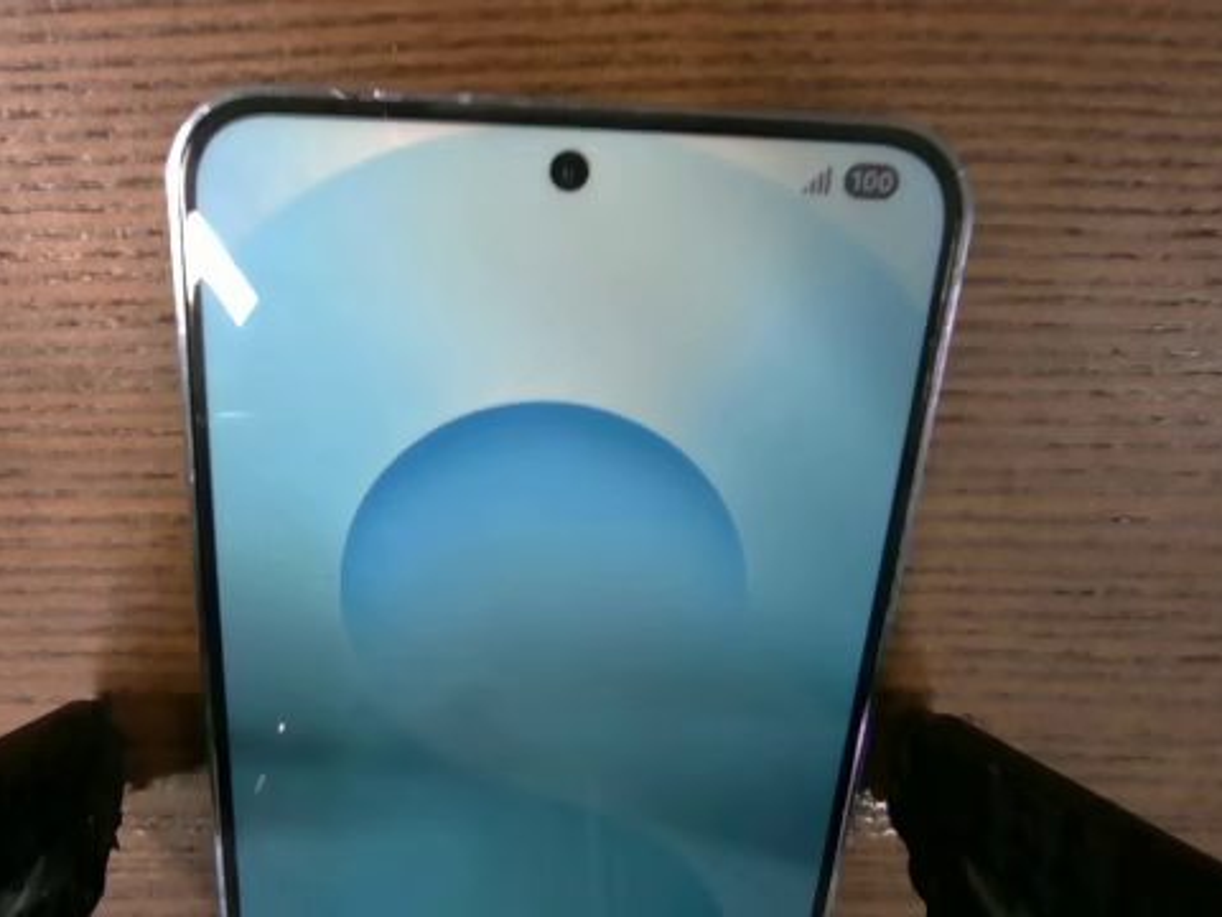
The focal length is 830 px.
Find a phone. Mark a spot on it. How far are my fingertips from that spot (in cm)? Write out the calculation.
Where the fingertips would meet: at (512, 753), depth ≈ 9.5 cm
Phone: at (530, 854), depth ≈ 9.2 cm
Forward = object depth − fingertip depth = 9.2 − 9.5 = -0.3 cm
Right of the fingertips ≈ 0.2 cm
Down from the fingertips ≈ 1.0 cm
Straight-line distance = √(forward² + right² + down²) = √((-0.3)² + 0.2² + 1.0²) = 1.1 cm
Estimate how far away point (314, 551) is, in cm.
8.2
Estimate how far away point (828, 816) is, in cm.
9.2
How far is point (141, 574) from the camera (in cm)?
9.2
